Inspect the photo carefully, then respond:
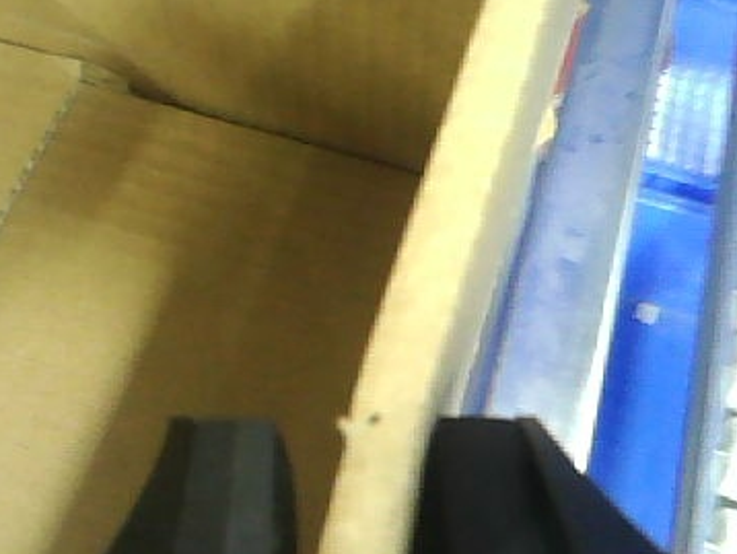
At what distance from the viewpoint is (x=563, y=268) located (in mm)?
371

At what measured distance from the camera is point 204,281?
1.044ft

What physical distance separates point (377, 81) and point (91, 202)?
10.5 centimetres

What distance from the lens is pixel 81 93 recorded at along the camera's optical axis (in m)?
0.324

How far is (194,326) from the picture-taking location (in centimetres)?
30.7

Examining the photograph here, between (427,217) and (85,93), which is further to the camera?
(85,93)

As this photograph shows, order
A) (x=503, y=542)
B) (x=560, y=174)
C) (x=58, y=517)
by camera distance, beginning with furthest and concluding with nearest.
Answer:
(x=560, y=174), (x=58, y=517), (x=503, y=542)

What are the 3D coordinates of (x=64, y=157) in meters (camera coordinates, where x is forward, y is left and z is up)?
(0.325, 0.098, 0.039)

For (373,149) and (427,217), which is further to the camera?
(373,149)

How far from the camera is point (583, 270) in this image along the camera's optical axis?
0.371m

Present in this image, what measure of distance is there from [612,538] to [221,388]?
219 millimetres

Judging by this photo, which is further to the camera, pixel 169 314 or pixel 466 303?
pixel 169 314

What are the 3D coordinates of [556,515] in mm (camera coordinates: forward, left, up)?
(91, -16, -21)

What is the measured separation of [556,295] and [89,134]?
17.1 cm

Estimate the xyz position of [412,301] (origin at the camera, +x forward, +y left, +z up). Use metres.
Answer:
(0.107, -0.005, -0.003)

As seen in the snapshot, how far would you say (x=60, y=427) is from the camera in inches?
11.01

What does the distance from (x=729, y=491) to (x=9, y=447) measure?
0.834ft

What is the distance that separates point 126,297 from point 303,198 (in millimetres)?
66

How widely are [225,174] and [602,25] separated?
0.628 ft

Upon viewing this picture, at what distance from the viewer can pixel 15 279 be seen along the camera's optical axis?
1.001 feet

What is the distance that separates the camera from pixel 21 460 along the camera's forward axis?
27.5 cm

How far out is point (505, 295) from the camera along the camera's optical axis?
1.234 ft

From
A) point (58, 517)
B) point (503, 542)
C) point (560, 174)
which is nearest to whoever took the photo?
point (503, 542)
